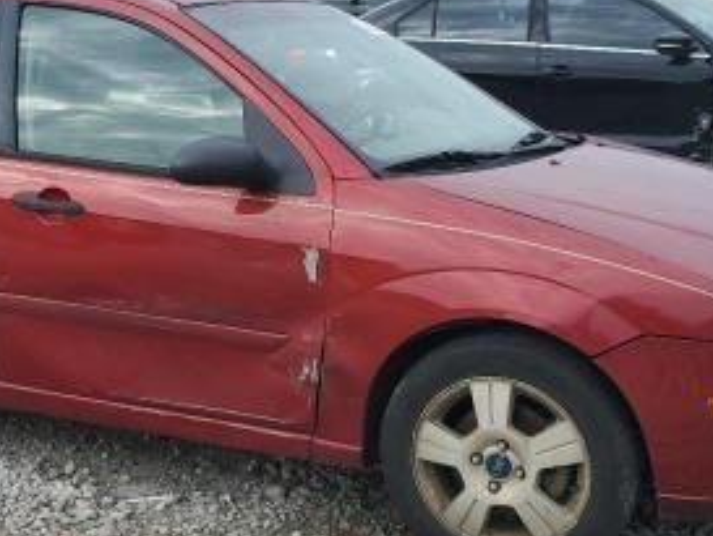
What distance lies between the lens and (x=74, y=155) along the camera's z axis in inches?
151

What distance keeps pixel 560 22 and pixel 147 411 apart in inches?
226

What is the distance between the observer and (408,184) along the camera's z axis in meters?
3.55

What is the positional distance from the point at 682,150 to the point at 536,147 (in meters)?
4.57

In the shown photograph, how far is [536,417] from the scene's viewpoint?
3362 millimetres

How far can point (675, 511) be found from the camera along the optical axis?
131 inches

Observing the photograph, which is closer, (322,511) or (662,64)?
(322,511)

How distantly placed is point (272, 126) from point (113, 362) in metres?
0.85

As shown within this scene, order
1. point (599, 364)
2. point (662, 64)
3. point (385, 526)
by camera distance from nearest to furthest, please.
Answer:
point (599, 364), point (385, 526), point (662, 64)

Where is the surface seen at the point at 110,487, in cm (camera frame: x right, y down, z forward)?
(-78, 70, 406)

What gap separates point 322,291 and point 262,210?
28 centimetres

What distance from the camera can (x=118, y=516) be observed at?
387 centimetres

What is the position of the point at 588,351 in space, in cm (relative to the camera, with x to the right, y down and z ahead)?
(58, 21, 323)

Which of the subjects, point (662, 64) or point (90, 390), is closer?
point (90, 390)

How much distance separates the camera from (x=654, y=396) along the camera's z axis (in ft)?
10.6

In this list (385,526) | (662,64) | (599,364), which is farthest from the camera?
(662,64)

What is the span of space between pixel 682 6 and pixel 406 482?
6.23 metres

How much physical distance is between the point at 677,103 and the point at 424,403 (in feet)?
18.3

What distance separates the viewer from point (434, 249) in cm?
338

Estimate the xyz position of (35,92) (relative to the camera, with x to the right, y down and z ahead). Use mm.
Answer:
(-994, -541, 3969)

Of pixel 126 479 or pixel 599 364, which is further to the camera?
pixel 126 479

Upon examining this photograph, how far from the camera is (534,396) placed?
10.9 ft

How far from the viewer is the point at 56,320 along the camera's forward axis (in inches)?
151
